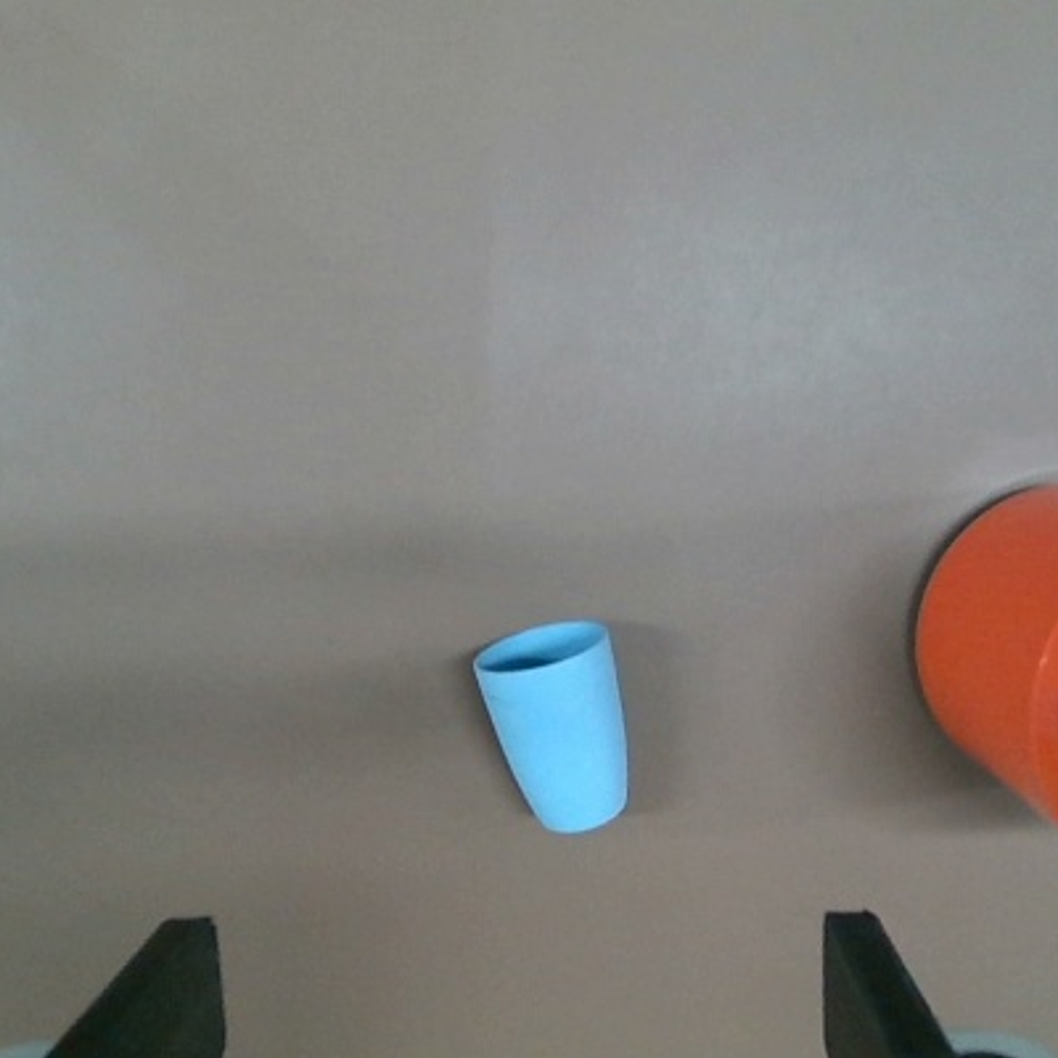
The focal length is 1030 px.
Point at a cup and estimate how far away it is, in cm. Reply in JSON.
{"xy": [546, 678], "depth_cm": 56.2}
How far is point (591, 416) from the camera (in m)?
0.595
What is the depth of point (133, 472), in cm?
59.9
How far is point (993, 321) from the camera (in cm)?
58.6
